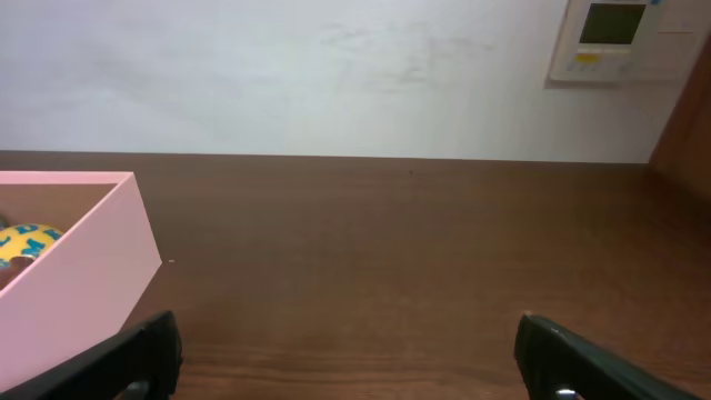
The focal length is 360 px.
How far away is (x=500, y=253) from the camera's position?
40.1 centimetres

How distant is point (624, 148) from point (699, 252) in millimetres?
268

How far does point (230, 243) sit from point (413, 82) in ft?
1.215

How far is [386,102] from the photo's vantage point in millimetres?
583

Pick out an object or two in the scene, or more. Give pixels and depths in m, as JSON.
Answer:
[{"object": "ball", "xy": [23, 241], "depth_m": 0.287}, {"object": "display", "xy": [613, 40], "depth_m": 0.526}]

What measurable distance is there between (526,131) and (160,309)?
588 mm

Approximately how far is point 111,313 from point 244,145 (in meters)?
0.382

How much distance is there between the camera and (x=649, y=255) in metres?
0.408

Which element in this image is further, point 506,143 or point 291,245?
point 506,143

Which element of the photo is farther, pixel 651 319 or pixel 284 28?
pixel 284 28

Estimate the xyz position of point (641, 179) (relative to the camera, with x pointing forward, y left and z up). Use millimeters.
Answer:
(589, -478, 32)

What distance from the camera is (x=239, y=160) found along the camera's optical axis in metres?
0.591

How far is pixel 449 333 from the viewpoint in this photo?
302mm

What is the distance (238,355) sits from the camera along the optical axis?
0.912 feet

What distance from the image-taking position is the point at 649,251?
0.415 m

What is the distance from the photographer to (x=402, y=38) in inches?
21.08

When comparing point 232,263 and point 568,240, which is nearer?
point 232,263

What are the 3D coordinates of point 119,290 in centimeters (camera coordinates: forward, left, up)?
(29.2, 19.0, -7.5)
